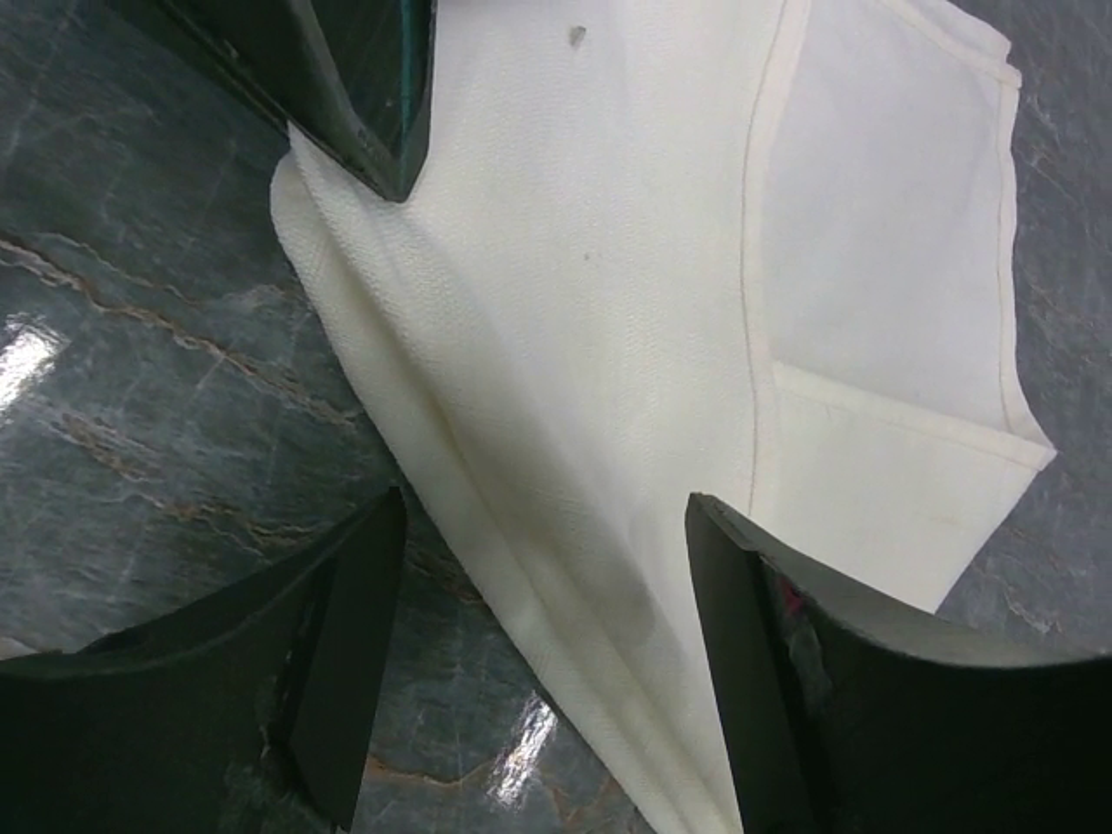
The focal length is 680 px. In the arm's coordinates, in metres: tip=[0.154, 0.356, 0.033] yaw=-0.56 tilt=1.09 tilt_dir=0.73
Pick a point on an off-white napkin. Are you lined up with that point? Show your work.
Off-white napkin: pixel (659, 313)
Where the gripper would land, going straight down: (512, 514)
Gap right in the image ~ 0.049 m
Gap up in the image ~ 0.059 m
Image right, in the arm's axes = (cos(yaw), sin(yaw)) = (cos(-0.56), sin(-0.56)) = (0.847, -0.531)
Image up, in the arm's axes = (-sin(yaw), cos(yaw)) = (0.531, 0.847)
Move = gap right * image right + gap up * image up = 0.049 * (0.847, -0.531) + 0.059 * (0.531, 0.847) = (0.073, 0.024) m
New position = tip + move = (0.154, 0.356) + (0.073, 0.024) = (0.227, 0.380) m
Length of the move = sqrt(0.073**2 + 0.024**2) = 0.077 m
Lined up (within 0.02 m)? 0.077 >= 0.02, so no
